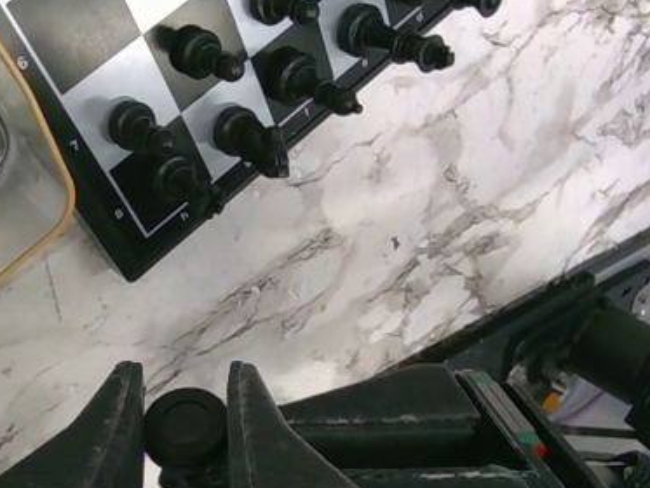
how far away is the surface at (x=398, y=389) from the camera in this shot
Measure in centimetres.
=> 19.0 cm
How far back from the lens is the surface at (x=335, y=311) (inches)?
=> 15.7 in
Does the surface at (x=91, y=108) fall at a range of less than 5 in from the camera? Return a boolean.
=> False
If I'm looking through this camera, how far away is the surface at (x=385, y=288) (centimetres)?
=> 42.2 cm
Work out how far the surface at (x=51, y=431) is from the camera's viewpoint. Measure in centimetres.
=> 29.5 cm
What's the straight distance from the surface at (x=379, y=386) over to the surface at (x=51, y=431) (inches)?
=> 6.7 in
